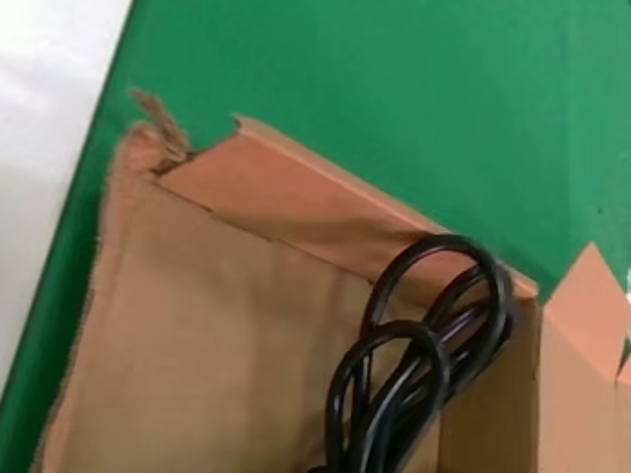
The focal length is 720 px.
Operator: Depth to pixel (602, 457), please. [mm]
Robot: It's roughly 400 mm from the lens.
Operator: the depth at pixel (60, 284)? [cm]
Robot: It's 23.3 cm away.
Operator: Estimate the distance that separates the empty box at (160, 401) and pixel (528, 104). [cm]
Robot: Just about 31.6 cm.
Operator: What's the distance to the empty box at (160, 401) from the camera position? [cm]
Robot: The empty box at (160, 401) sits about 24.2 cm away.
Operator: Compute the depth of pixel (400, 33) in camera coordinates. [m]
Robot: It's about 0.376 m away.
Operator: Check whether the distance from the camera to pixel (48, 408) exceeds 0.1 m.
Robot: yes
